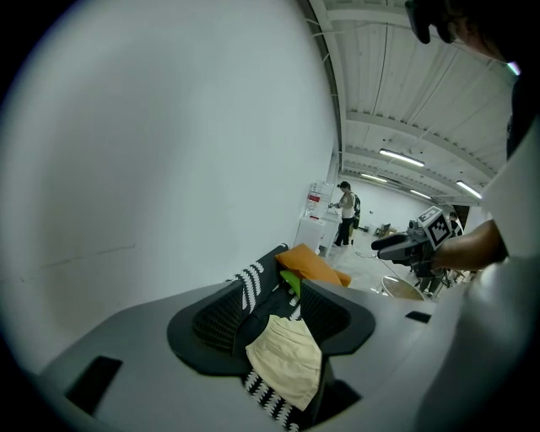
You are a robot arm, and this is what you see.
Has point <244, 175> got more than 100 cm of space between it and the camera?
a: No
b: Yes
a
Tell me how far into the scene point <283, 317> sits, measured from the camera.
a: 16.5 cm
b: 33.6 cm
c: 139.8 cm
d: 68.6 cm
d
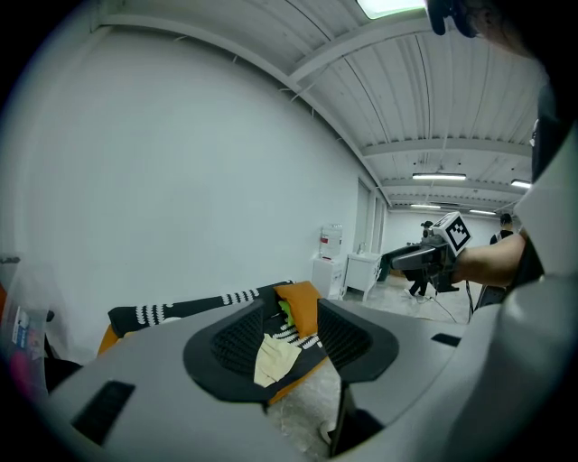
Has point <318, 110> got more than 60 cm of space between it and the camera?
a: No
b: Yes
b
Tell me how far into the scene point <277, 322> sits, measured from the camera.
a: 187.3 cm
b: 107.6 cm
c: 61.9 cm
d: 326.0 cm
b
